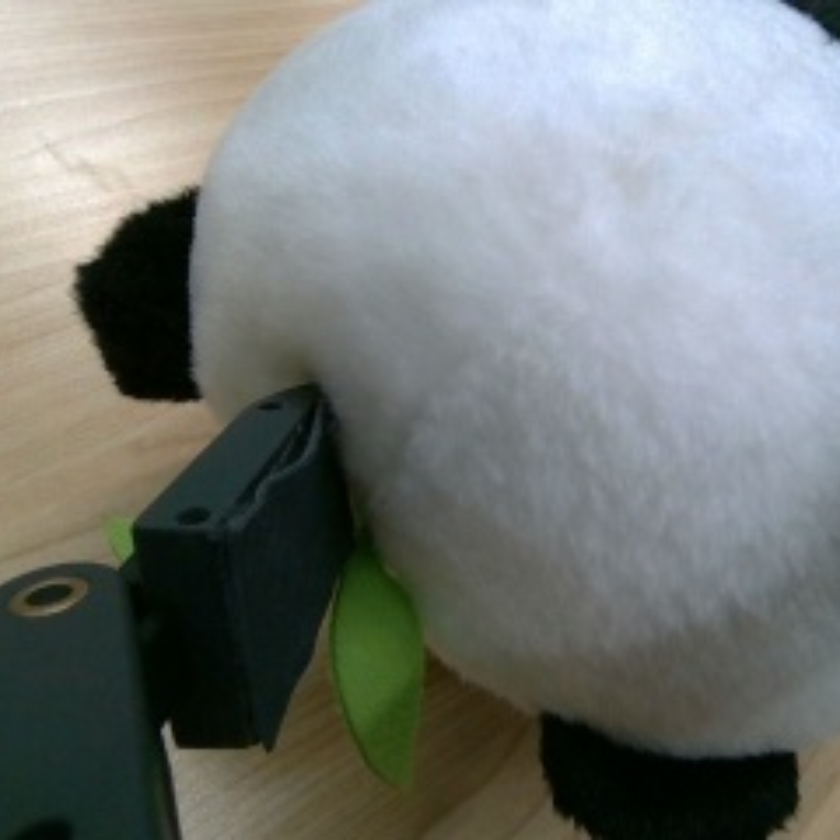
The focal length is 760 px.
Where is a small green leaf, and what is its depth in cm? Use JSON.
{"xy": [376, 670], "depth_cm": 8.8}
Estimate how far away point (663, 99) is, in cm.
9.1
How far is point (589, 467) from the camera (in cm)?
8.5
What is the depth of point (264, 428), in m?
0.085
